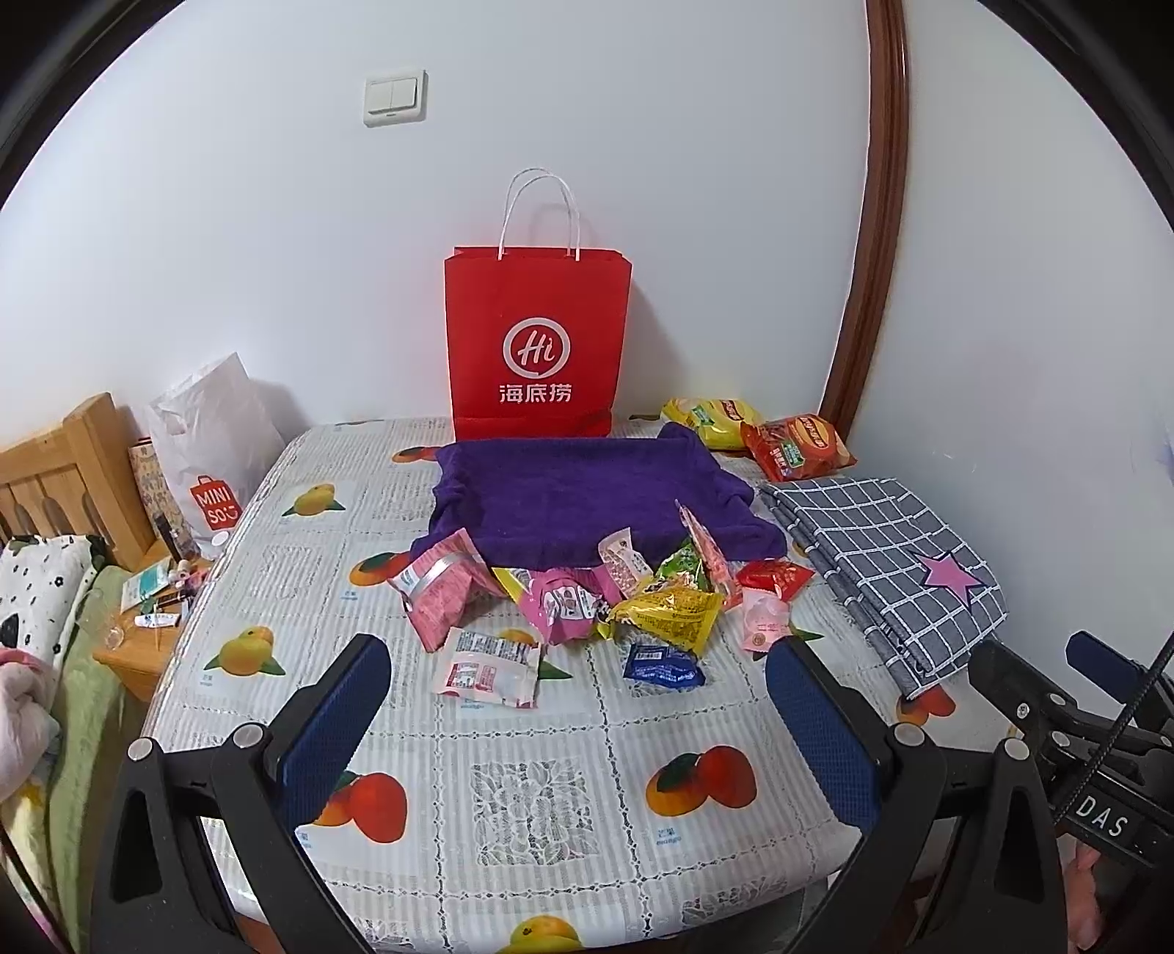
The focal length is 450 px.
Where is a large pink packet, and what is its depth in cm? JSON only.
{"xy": [450, 571], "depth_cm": 36.1}
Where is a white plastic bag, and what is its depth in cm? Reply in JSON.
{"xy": [218, 442], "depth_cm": 49.7}
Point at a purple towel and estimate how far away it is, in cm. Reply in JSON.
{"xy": [536, 505], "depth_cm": 52.0}
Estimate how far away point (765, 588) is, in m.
0.42
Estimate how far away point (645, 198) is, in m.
0.54
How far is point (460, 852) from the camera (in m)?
0.22
